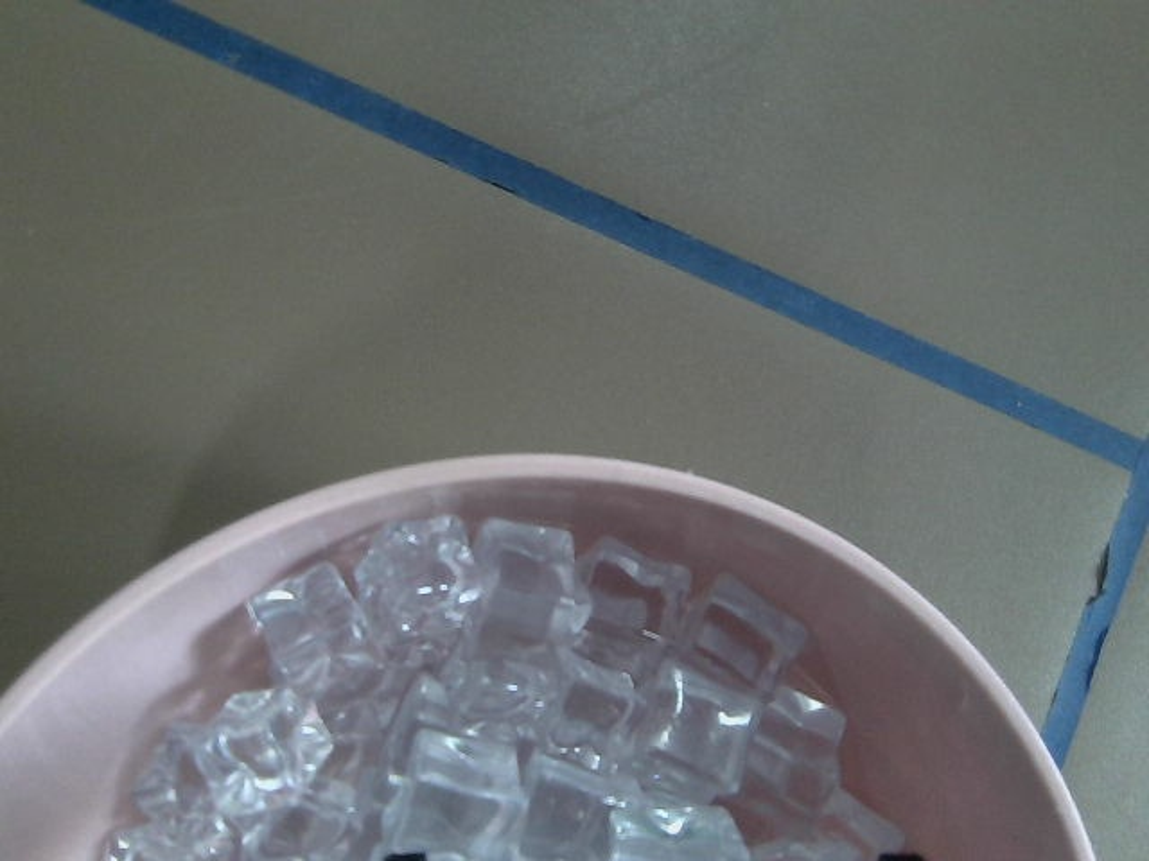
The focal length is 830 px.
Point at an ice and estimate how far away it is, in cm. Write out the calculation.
Location: (636, 591)
Opposite edges: (601, 662), (644, 556)
Apparent size = √((644 - 601)² + (662 - 556)²) = 114 px
Actual size ≈ 2.5 cm
Distance from the camera = focal length · actual size / apparent size = 830 · 2.5 / 114 = 18.2 cm
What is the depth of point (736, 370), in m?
0.235
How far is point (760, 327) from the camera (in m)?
0.236
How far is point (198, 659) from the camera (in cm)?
16.8
